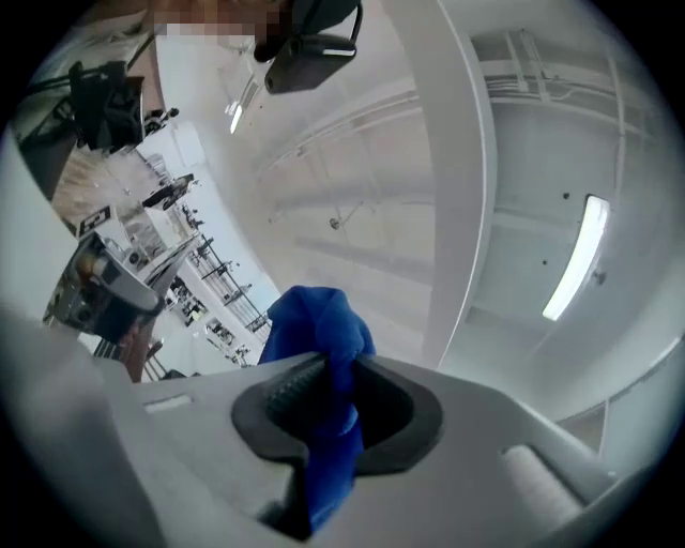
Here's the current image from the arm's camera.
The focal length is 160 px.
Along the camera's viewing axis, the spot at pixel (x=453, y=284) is 79.5 cm out.
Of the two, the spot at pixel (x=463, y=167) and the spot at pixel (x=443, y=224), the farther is the spot at pixel (x=443, y=224).
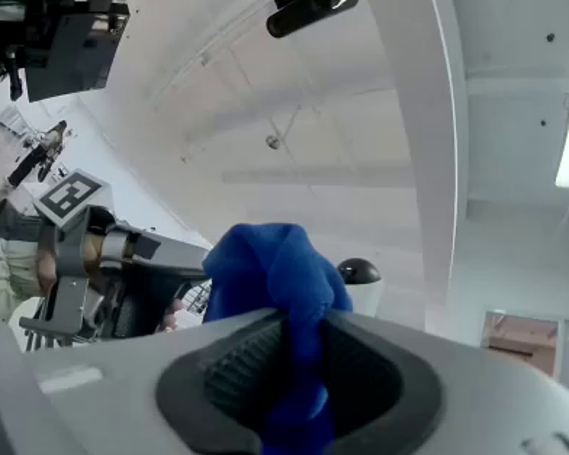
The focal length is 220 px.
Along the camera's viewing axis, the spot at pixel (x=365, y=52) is 163.8 cm out.
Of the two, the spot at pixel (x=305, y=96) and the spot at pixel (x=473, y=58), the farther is the spot at pixel (x=305, y=96).
